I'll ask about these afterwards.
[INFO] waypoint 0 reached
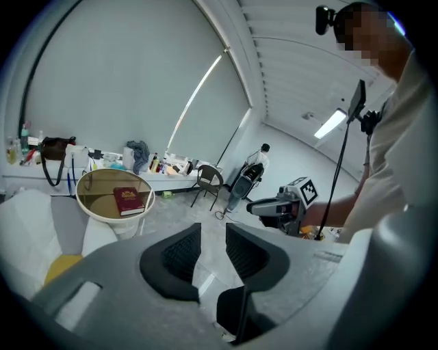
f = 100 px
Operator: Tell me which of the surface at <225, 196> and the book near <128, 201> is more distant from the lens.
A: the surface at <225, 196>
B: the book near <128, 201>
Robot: A
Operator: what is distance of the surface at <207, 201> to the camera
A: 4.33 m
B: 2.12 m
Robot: B
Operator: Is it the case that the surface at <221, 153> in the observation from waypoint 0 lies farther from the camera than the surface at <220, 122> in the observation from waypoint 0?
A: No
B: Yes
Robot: B
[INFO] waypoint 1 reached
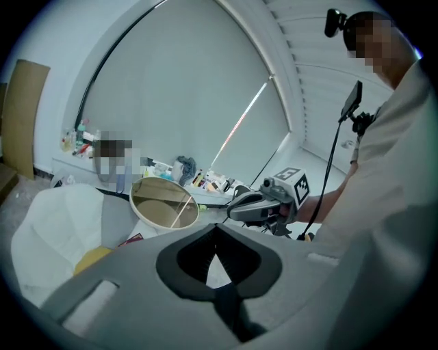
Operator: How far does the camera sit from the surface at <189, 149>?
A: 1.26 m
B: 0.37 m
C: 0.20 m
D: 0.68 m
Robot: A
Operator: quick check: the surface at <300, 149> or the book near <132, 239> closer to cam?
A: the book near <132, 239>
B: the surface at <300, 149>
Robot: A
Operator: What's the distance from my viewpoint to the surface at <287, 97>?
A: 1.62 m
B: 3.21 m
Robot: A
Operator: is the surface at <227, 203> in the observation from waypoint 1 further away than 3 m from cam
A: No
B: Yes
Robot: A
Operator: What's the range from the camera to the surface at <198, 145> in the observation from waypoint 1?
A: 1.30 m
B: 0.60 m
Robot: A
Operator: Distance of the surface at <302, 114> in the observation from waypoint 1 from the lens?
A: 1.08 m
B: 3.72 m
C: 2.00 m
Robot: C
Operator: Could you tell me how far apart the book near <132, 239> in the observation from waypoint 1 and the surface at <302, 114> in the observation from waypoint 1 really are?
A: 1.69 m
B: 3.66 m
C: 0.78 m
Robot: B
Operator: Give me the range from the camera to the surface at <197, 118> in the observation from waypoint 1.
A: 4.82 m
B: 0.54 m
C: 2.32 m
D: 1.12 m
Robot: D
